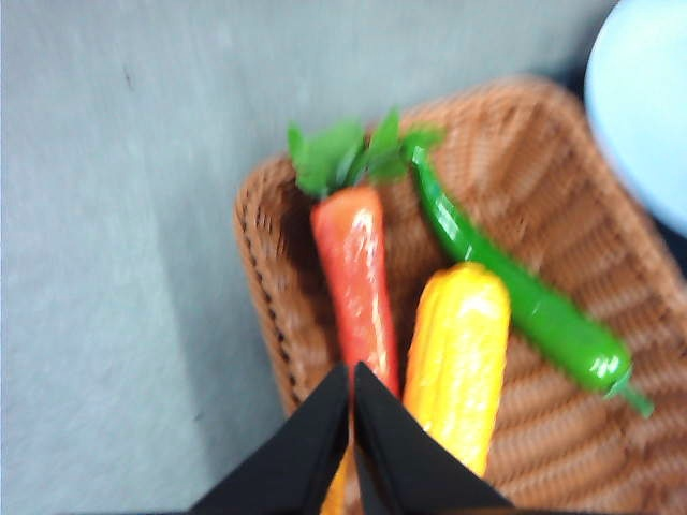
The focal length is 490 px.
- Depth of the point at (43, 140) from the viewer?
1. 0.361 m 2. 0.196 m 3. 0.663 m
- 1
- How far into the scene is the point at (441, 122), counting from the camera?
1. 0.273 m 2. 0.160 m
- 1
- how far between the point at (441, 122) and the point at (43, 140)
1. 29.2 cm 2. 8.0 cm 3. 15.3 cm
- 1
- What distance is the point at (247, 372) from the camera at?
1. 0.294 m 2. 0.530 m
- 1
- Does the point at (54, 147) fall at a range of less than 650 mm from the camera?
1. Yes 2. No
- 1
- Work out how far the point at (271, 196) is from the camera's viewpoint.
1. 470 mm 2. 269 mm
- 2
